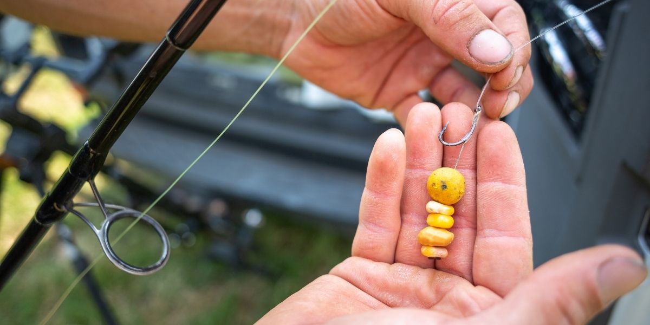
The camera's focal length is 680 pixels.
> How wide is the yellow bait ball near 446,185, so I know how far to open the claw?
About 0.6in.
